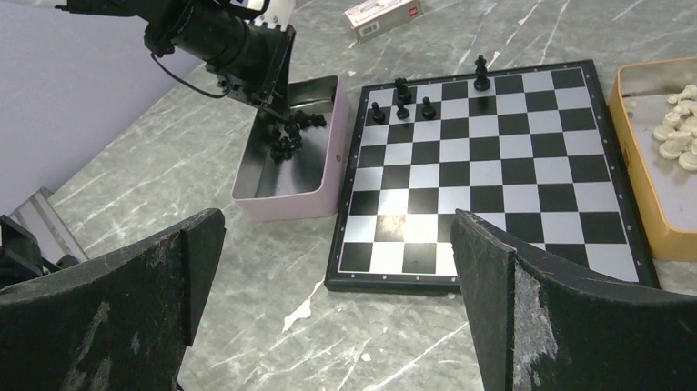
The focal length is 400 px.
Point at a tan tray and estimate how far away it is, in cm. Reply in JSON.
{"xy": [682, 197], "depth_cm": 35.1}
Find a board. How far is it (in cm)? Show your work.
Location: (513, 159)
Endpoints: (344, 182), (626, 173)
Size in pixels = sqrt((626 - 344)^2 + (182 - 173)^2) = 282 px
Actual size ≈ 28.0 cm
Distance from the camera = focal length * actual size / size in pixels = 400 * 28.0 / 282 = 39.7 cm
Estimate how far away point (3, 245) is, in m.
0.372
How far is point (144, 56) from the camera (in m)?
0.695
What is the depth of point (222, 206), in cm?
51.4
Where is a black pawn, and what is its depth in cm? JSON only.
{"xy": [428, 111], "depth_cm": 47.7}
